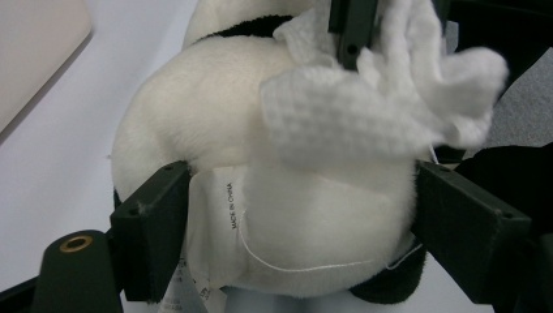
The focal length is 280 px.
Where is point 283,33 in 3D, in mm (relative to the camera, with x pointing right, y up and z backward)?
(3, 49, -112)

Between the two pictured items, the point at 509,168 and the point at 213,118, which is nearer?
the point at 213,118

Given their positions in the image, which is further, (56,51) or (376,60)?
(56,51)

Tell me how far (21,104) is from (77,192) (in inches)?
4.20

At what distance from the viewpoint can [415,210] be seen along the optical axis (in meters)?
0.086

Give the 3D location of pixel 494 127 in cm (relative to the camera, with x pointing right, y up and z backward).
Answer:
(84.3, 11.4, -108.5)

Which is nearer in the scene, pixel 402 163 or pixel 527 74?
pixel 402 163

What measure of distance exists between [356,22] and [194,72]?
0.189 ft

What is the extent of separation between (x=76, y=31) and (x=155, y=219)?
31.5cm

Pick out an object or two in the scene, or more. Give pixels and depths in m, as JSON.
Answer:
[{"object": "wipe", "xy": [364, 111], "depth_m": 0.087}]

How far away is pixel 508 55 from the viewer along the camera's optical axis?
339 mm

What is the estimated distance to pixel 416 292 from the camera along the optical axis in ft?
0.574

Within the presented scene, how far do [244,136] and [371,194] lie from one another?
4.9 cm

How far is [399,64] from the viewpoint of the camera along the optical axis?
92 mm

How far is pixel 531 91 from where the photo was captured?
118.7 cm

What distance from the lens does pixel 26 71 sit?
0.797 feet

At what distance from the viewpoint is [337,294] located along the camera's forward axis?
0.177 m

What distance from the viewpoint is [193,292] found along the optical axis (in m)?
0.091
